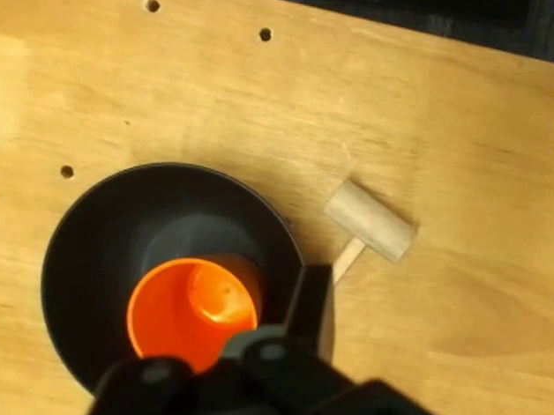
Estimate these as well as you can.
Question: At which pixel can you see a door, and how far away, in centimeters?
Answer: I can't see the door here.

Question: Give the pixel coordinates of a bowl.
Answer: (97, 252)

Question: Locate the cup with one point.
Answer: (190, 314)

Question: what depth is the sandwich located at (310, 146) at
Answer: I don't see the sandwich anywhere in the frame.

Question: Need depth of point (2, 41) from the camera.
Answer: 50.6 cm.

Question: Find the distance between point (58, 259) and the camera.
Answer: 46.9 cm from the camera.

